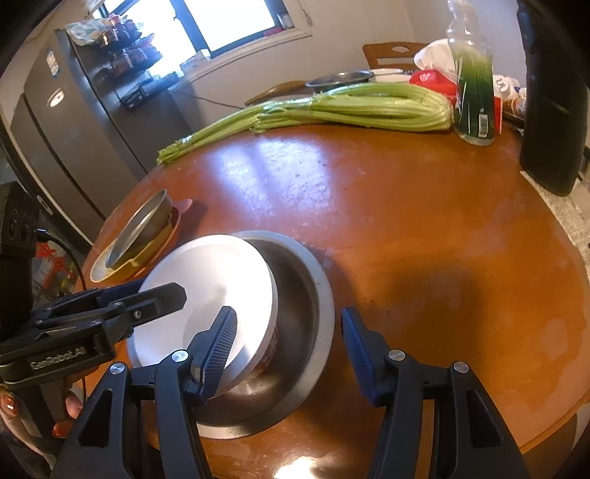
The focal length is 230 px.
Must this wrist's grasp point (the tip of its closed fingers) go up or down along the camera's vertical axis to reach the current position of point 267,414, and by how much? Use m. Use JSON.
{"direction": "down", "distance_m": 0.040}

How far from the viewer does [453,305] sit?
0.12 m

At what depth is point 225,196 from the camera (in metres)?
0.31

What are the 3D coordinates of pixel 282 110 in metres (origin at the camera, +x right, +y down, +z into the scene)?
(-0.018, -0.288, 0.400)

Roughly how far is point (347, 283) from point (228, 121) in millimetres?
524

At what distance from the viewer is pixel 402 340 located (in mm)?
126

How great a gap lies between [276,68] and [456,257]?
1.36 metres

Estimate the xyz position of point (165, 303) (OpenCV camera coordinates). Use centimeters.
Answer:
(-8.0, 3.3, 12.7)

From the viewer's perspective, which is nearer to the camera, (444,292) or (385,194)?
(444,292)

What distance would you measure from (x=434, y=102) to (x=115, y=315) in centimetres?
40.4

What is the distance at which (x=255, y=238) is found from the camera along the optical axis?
0.16 meters

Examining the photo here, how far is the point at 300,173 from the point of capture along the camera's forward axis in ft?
0.94

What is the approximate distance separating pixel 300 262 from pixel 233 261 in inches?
1.65

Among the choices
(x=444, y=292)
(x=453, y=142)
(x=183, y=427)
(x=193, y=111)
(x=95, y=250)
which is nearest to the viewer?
(x=183, y=427)

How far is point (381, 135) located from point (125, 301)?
1.188ft

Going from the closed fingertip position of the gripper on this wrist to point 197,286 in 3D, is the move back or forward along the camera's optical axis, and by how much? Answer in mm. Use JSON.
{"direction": "forward", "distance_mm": 21}

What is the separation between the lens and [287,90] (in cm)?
104.1

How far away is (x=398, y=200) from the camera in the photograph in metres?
0.20

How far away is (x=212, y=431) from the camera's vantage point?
0.275 feet

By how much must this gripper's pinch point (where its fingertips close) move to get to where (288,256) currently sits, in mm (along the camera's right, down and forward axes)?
(-3, -33, 19)

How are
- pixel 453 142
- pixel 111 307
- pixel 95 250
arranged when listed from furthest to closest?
pixel 95 250, pixel 453 142, pixel 111 307

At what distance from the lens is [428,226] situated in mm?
172

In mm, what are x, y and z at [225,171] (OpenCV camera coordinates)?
(-117, -141, 372)

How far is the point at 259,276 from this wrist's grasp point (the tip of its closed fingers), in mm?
31

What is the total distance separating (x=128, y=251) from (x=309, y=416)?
235 mm

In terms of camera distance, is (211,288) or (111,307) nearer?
(111,307)

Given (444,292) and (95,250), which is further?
(95,250)
